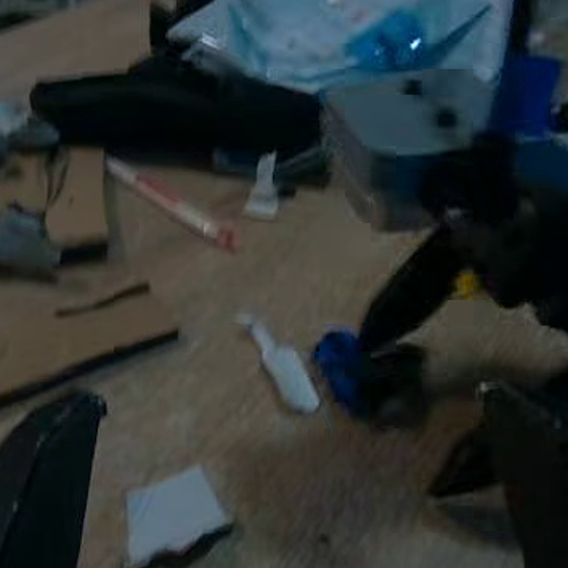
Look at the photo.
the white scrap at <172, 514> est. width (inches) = 1.5
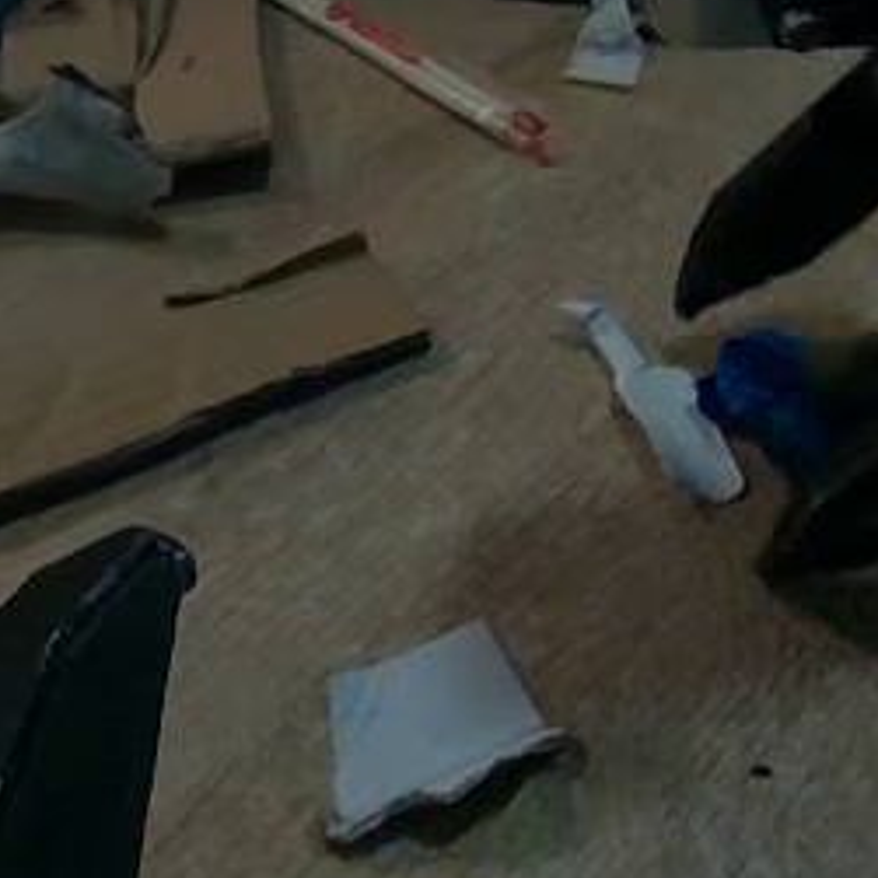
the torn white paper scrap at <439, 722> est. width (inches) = 1.5
